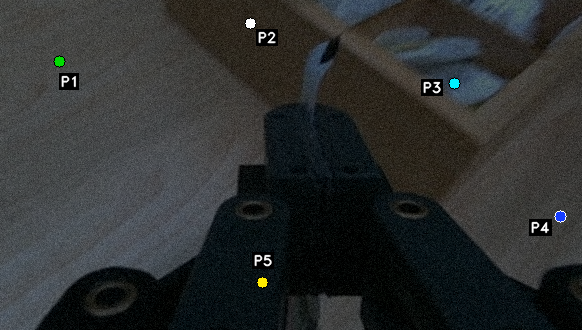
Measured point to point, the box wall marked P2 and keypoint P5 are 21 cm apart.
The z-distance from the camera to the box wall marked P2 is 24 cm.
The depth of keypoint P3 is 22 cm.
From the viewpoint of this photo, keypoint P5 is 6 cm away.
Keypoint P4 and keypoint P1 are 31 cm apart.
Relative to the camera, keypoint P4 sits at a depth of 25 cm.
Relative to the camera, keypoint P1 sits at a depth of 27 cm.
